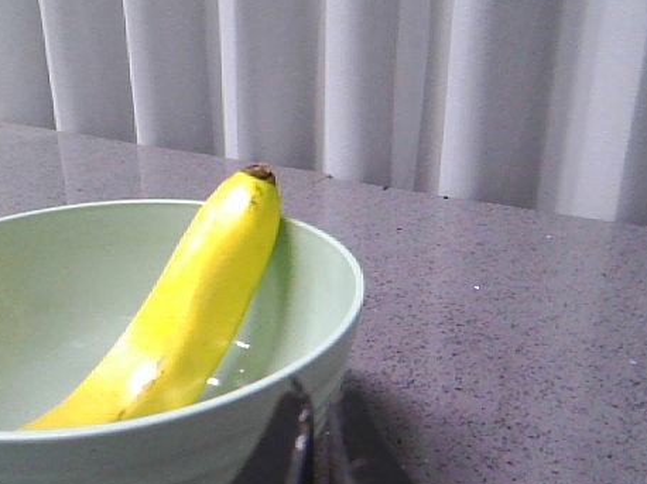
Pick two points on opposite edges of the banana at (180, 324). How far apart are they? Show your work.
Physical span ≈ 4.2 cm
Endpoints: (147, 298), (221, 357)
Span in pixels = √((221 - 147)² + (357 - 298)²) = 95 px
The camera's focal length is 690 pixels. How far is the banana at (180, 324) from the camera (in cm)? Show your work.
Distance from the camera = focal length × physical span / span in pixels = 690 × 4.2 / 95 = 30.5 cm
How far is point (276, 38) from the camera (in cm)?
75.8
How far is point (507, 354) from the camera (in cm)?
40.5
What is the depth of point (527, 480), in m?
0.306
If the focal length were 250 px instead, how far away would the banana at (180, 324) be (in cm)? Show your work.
Distance from the camera = focal length × physical span / span in pixels = 250 × 4.2 / 95 = 11.1 cm
